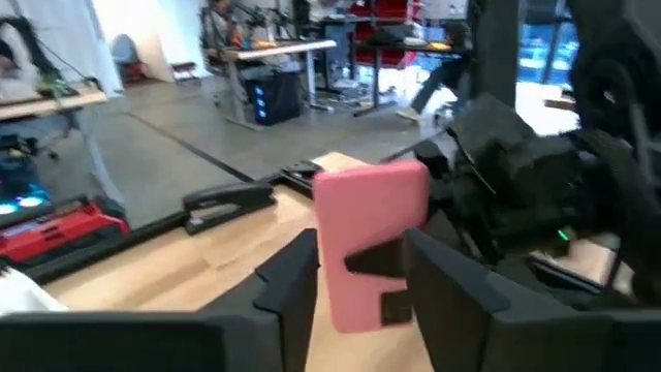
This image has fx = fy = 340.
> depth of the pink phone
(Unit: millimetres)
213 mm.
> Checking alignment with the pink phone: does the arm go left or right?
Right.
